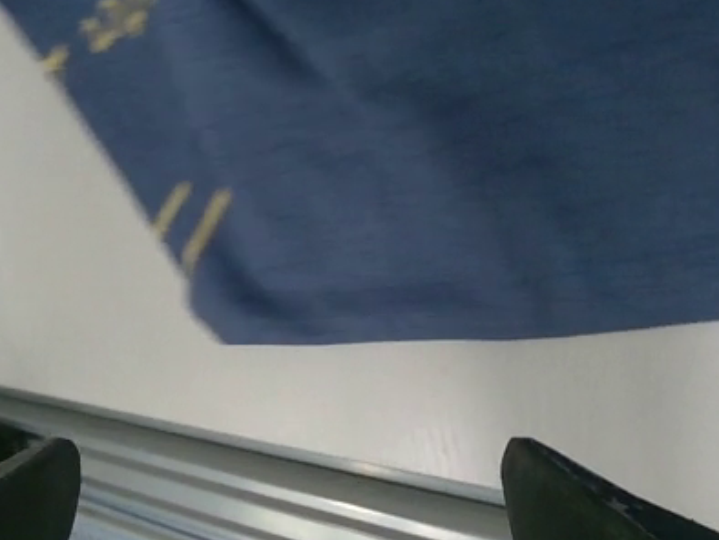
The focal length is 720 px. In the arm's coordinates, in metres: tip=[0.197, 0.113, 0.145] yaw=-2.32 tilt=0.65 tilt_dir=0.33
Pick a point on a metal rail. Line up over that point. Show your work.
Metal rail: pixel (325, 529)
Going straight down, the gripper lands at: (506, 235)
Offset right in the picture ≈ -0.071 m
Offset up in the picture ≈ -0.195 m
Picture right, in the arm's axes = (cos(yaw), sin(yaw)) = (cos(-2.32), sin(-2.32)) = (-0.681, -0.732)
Picture up, in the arm's axes = (-sin(yaw), cos(yaw)) = (0.732, -0.681)
Move = offset right × picture right + offset up × picture up = -0.071 × (-0.681, -0.732) + (-0.195) × (0.732, -0.681) = (-0.094, 0.185) m
New position = tip + move = (0.197, 0.113) + (-0.094, 0.185) = (0.103, 0.298) m
Length of the move = √((-0.094)² + 0.185²) = 0.208 m
Lined up to begin with (within 0.02 m)? 0.208 ≥ 0.02, so no
